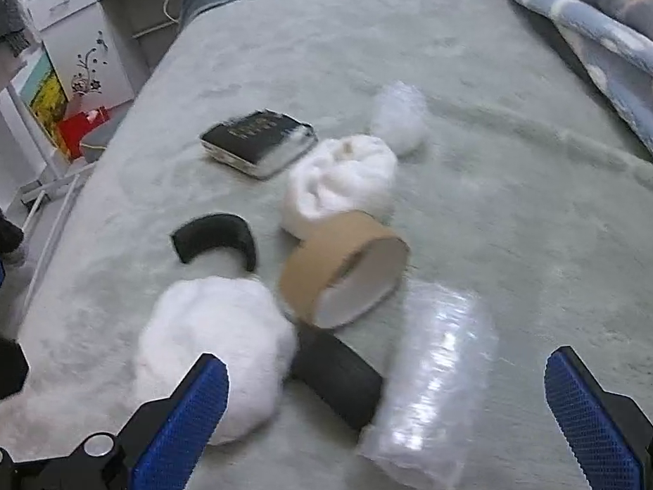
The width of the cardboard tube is 5.0 cm.
